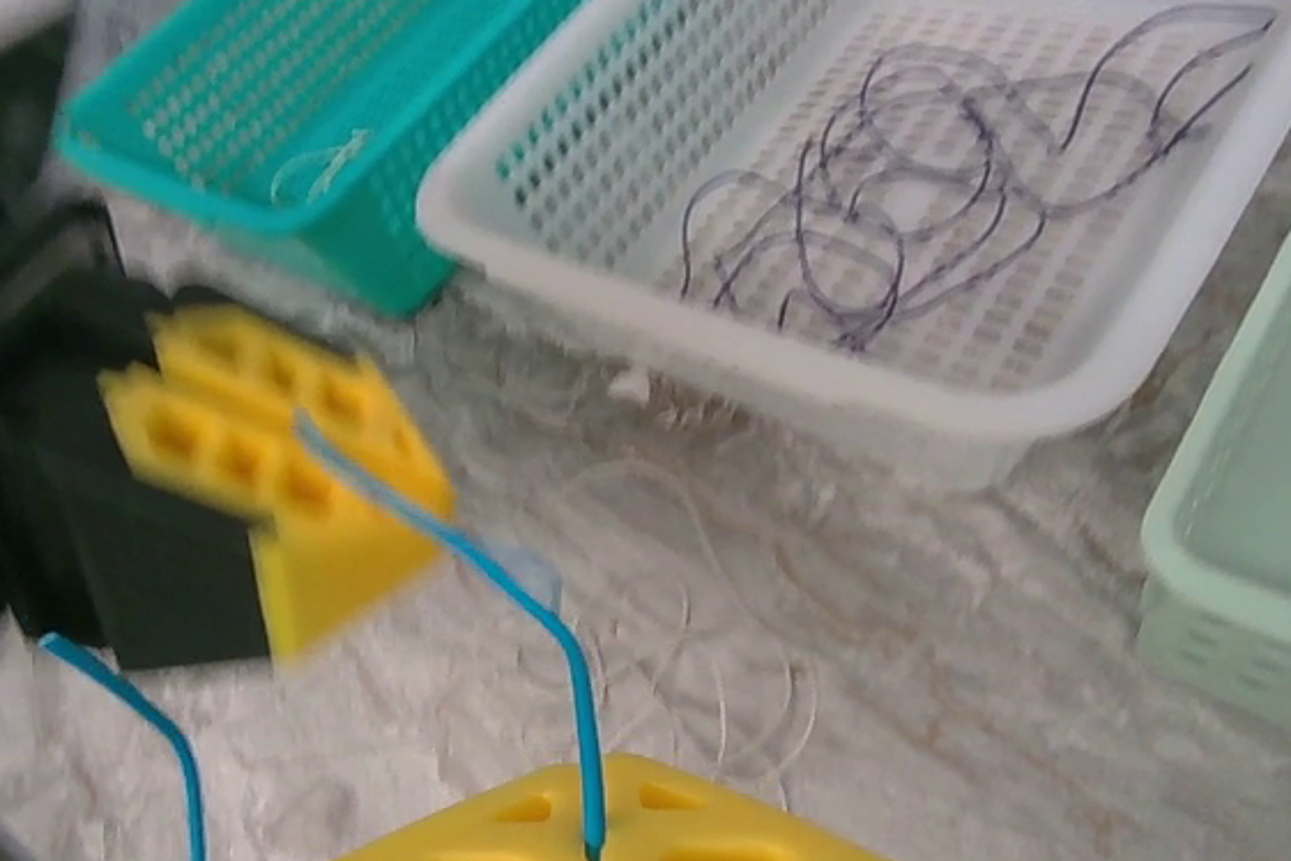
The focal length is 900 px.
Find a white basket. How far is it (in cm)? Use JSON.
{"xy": [709, 58], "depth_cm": 43.4}
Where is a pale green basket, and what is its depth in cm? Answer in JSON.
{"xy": [1232, 519], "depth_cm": 28.9}
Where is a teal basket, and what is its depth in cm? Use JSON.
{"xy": [286, 111], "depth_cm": 59.0}
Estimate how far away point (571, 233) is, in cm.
40.2
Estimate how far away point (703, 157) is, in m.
0.446
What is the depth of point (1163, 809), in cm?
25.5
